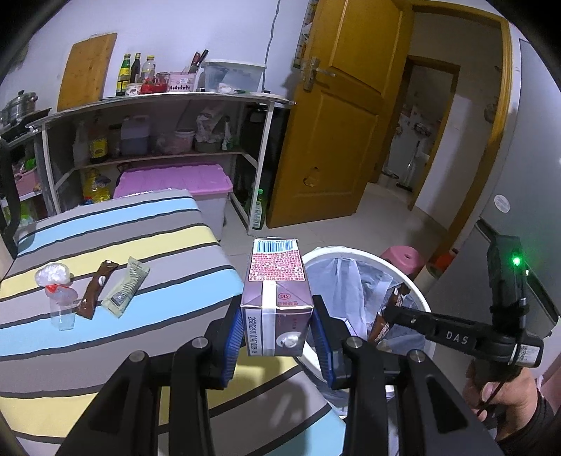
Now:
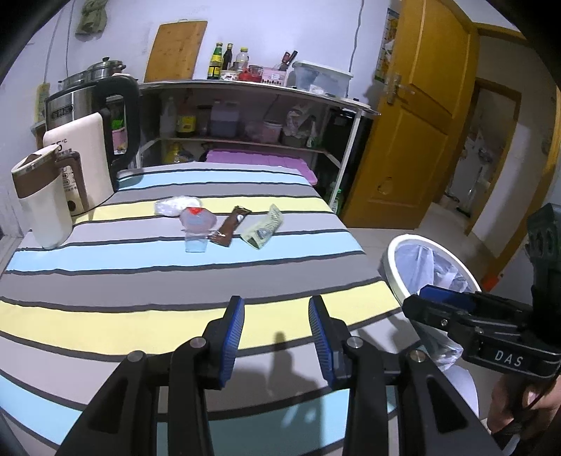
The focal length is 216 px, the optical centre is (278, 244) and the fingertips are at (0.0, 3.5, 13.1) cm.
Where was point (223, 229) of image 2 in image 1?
[87, 296]
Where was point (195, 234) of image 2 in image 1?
[66, 307]
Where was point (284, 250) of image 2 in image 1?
[146, 313]
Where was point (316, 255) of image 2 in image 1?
[178, 316]
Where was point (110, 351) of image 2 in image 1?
out of view
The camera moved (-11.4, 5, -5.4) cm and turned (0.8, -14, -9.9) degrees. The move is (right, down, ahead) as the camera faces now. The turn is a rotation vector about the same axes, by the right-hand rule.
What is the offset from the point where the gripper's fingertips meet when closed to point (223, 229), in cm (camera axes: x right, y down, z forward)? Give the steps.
Same point in image 1: (87, 296)
Lens distortion: too large to triangulate
Depth ≈ 27.6 cm
Right of the camera ≈ -7.1 cm
Down from the camera ≈ -2.1 cm
From the fingertips = (right, down, depth) - fingertips = (-7.1, -2.1, 27.6) - (0.0, 3.5, 13.1) = (-7.1, -5.6, 14.5) cm
If I closed now, would that point be between the fingertips? no
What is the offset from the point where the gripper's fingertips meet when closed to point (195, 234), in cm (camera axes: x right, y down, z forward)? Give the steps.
Same point in image 1: (66, 307)
Lens distortion: too large to triangulate
Depth ≈ 26.8 cm
Right of the camera ≈ -10.8 cm
Down from the camera ≈ -1.4 cm
From the fingertips = (right, down, depth) - fingertips = (-10.8, -1.4, 26.8) - (0.0, 3.5, 13.1) = (-10.8, -4.9, 13.7) cm
If I closed now, would that point be between the fingertips? no
